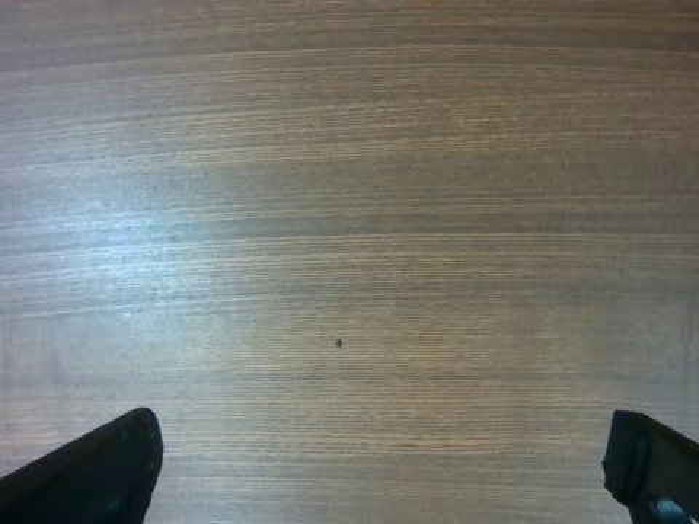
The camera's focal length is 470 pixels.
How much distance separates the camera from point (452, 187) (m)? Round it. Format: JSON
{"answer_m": 0.32}
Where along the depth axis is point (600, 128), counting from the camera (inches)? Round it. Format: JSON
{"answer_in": 12}
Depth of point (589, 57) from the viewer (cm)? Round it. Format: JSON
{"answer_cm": 31}
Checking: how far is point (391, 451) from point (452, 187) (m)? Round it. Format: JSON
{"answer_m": 0.19}
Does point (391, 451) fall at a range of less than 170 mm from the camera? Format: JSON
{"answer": false}
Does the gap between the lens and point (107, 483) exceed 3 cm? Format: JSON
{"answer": true}
